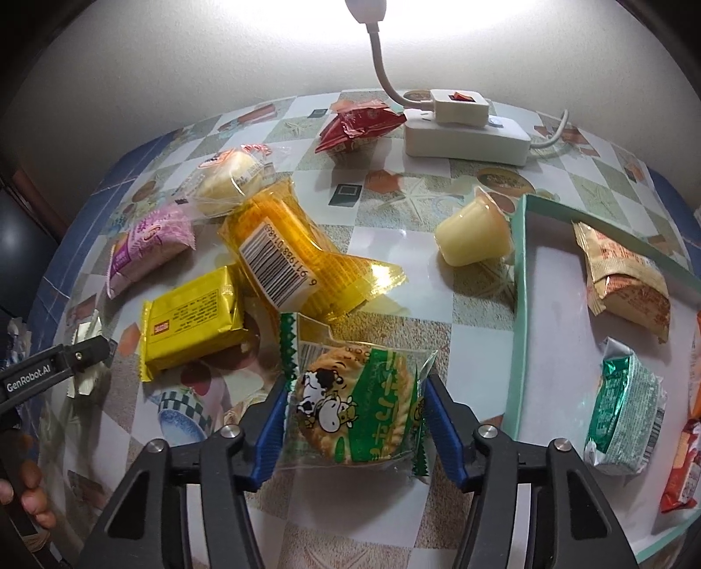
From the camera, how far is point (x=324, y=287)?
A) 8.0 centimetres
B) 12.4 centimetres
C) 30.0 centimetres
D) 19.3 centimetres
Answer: B) 12.4 centimetres
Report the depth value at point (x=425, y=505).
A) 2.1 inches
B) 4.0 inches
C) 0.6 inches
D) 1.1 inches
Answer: B) 4.0 inches
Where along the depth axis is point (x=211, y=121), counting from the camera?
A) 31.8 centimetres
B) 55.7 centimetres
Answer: A) 31.8 centimetres
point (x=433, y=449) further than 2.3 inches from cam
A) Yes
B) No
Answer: A) Yes
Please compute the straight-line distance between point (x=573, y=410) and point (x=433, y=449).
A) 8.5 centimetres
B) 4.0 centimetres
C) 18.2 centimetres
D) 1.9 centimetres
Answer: A) 8.5 centimetres
